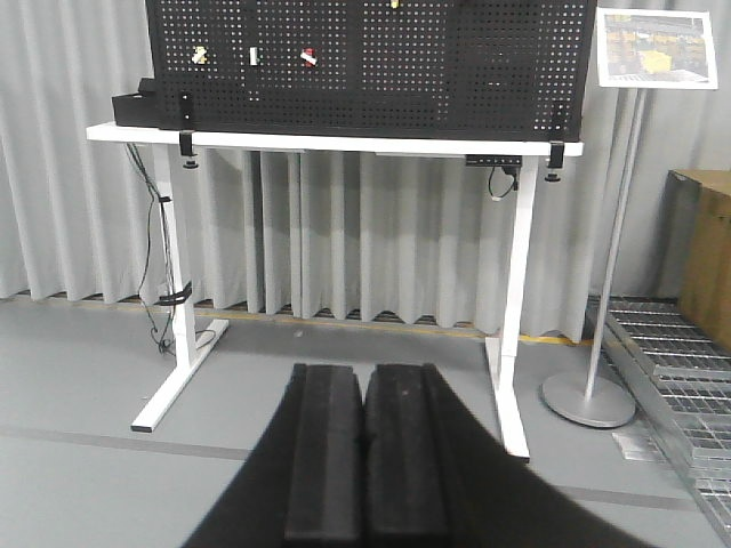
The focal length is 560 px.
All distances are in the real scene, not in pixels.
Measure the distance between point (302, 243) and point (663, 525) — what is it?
142.5 centimetres

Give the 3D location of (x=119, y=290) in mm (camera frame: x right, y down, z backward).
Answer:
(-1027, 147, -2382)

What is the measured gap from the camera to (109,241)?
2314 mm

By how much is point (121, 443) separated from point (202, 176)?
1005 mm

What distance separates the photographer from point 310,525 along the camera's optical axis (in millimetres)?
72

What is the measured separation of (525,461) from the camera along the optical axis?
4.950ft

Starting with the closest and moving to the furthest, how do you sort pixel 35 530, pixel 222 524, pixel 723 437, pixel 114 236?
pixel 222 524 < pixel 35 530 < pixel 723 437 < pixel 114 236

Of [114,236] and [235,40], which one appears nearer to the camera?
[235,40]

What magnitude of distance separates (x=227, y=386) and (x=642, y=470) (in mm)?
1233

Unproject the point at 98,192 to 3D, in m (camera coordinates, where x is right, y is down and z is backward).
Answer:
(-1.042, -0.248, -2.232)

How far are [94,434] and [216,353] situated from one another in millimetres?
525

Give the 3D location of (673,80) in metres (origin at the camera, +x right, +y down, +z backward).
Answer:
(0.766, -0.436, -1.418)

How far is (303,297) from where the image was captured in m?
2.230

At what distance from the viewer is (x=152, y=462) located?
148.1 cm

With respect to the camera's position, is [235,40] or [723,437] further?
[723,437]

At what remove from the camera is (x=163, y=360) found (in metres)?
1.983

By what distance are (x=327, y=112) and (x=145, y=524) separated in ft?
3.383

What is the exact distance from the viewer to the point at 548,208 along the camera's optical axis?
2038mm

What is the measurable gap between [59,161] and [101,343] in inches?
28.85

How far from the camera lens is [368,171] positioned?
2037 mm

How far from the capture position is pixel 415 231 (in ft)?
6.948

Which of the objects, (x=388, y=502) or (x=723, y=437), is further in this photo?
(x=723, y=437)

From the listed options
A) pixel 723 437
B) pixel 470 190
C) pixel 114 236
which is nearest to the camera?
pixel 723 437
